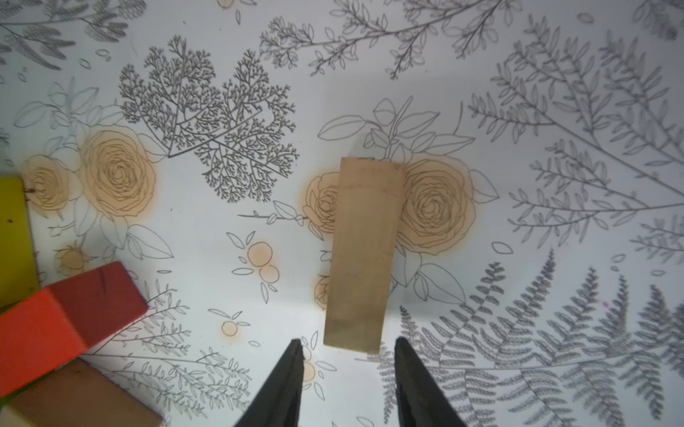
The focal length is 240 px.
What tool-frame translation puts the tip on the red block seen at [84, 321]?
left 11.2 cm; up 0.5 cm; forward 0.9 cm
